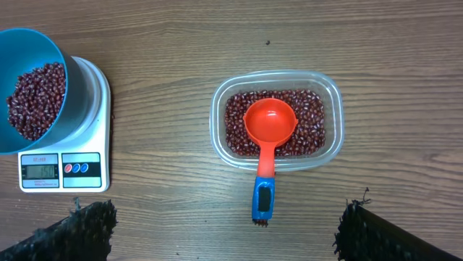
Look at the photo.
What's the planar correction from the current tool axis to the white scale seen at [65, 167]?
left 26.4 centimeters, down 13.8 centimeters
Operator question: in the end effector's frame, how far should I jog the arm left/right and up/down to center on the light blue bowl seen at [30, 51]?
left 29.9 centimeters, up 3.3 centimeters
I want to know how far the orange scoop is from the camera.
31.1 centimeters
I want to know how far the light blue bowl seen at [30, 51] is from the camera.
34.6 centimeters
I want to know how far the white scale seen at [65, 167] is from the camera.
37.1 centimeters
